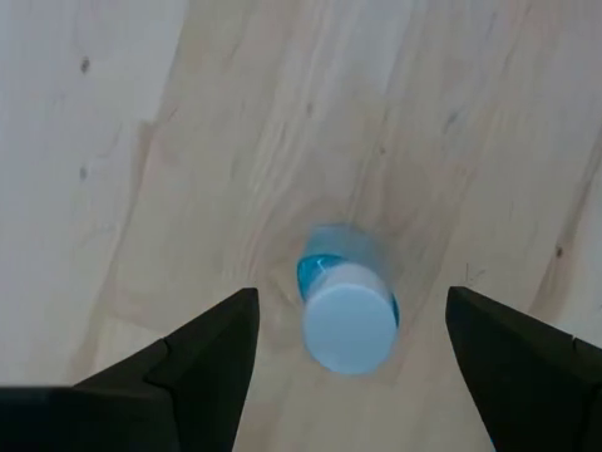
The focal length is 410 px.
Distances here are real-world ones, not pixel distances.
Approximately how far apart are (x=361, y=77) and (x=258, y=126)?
1.88 inches

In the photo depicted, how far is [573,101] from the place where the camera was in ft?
0.550

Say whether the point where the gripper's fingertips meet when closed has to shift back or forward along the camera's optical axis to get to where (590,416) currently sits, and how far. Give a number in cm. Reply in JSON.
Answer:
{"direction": "back", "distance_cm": 5.3}

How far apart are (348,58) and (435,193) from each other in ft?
0.224

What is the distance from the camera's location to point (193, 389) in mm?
66

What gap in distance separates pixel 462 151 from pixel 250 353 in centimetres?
12.7

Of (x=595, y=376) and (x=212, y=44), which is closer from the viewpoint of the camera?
(x=595, y=376)

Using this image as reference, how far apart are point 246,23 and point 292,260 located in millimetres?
102

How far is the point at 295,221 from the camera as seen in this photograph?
0.177 metres

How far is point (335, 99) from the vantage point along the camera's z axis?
0.562ft

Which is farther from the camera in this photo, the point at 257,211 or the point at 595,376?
the point at 257,211

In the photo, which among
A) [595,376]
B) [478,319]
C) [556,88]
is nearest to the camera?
[595,376]

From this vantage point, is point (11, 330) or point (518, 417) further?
point (11, 330)

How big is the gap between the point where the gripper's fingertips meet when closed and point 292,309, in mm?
75

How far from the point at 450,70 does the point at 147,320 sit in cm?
17.0

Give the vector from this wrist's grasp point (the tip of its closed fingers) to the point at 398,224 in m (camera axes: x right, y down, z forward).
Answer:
(0.029, -0.021, 0.066)

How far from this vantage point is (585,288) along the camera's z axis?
0.175 metres

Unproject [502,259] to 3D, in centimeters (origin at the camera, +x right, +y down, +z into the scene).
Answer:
(8.9, 1.5, 17.5)

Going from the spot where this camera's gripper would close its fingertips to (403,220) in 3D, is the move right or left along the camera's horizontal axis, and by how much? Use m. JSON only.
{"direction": "right", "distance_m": 0.031}

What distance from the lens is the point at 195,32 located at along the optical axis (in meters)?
0.170

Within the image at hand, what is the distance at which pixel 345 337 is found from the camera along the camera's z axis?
0.095m

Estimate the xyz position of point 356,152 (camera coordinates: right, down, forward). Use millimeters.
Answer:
(24, -31, 173)

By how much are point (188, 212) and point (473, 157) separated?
0.125 m

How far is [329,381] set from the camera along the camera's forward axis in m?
0.183

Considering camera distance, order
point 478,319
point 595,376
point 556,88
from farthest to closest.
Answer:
point 556,88, point 478,319, point 595,376

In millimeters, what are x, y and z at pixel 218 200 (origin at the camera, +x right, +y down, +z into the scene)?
(-35, -11, 177)

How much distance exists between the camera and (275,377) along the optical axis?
18.3cm
